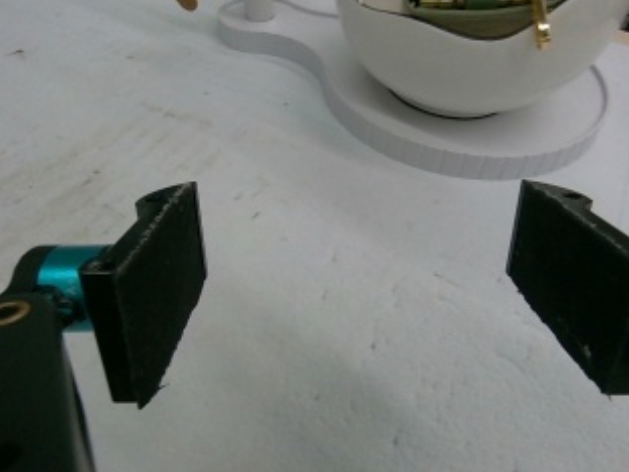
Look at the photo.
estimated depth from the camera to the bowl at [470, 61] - 7 inches
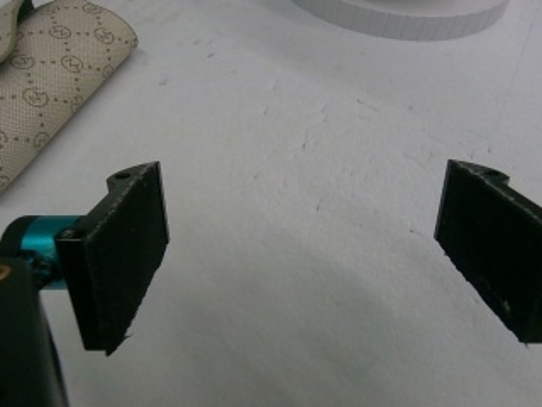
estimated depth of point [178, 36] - 8 inches
